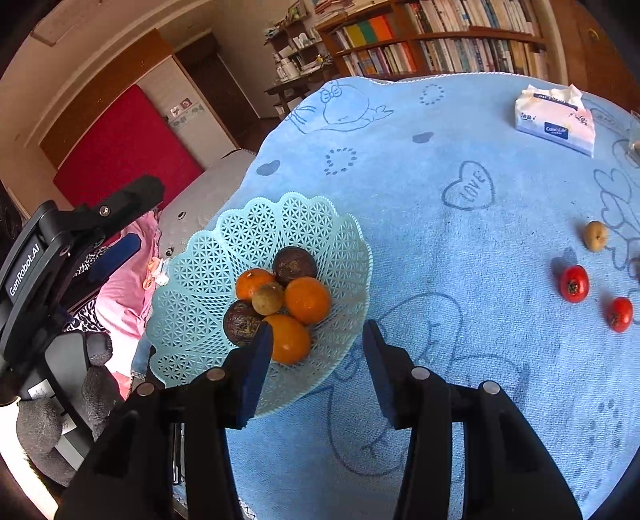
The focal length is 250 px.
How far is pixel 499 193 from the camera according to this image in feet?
0.630

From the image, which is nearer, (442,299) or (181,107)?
(442,299)

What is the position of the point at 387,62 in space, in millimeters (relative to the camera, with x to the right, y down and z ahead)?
(474, -1367, 1203)

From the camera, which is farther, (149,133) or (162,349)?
(149,133)

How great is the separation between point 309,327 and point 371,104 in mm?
430

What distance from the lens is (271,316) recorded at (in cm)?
18.7

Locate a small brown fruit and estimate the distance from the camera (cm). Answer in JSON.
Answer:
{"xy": [269, 298], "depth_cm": 18.8}

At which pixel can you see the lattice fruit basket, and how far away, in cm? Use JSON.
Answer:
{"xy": [224, 256], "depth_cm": 26.7}

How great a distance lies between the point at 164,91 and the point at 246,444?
3.872 metres

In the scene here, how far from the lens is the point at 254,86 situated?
142.74 inches

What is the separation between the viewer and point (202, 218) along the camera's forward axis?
1.394 meters

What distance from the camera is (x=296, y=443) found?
0.146m

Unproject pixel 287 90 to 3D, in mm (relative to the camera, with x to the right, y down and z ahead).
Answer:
(-384, -2186, 2536)

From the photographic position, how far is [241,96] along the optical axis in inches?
171.51

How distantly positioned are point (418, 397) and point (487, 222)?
187 millimetres

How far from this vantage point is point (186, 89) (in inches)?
96.67

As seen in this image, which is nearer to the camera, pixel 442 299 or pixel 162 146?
pixel 442 299

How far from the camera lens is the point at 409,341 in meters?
0.161

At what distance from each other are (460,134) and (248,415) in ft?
1.213
